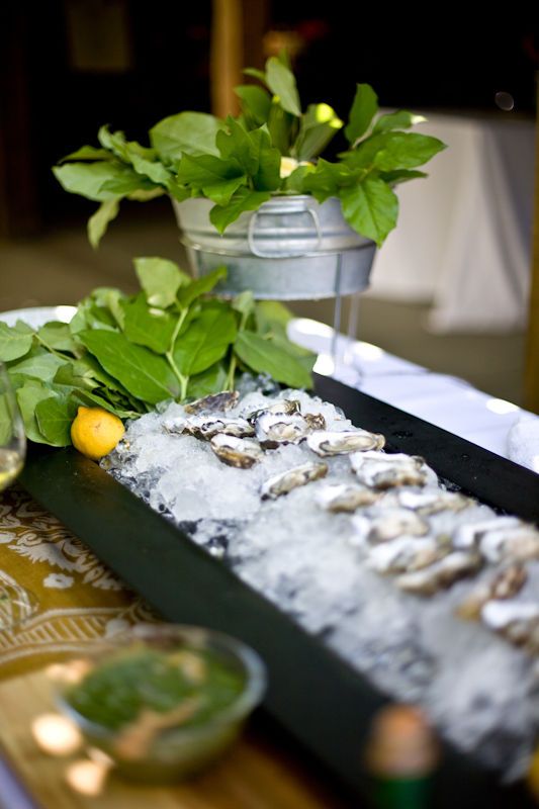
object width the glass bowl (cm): 15.3
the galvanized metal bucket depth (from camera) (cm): 167.3
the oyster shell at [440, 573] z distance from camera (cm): 117.3
